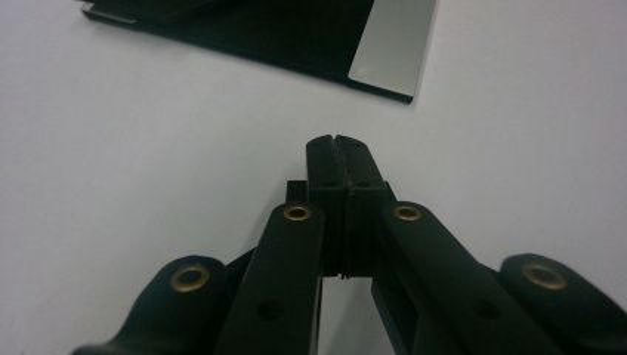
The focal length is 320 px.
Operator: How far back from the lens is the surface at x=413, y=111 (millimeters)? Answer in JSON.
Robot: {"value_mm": 137}
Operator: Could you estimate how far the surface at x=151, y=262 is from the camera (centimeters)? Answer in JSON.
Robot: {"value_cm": 10.7}
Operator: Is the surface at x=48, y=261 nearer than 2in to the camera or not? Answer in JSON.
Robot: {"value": false}
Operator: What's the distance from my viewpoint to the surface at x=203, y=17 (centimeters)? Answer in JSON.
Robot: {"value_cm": 15.4}
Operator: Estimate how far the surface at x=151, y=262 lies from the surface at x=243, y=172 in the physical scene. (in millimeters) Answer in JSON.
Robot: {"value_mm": 44}
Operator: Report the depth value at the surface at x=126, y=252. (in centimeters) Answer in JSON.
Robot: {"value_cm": 10.8}
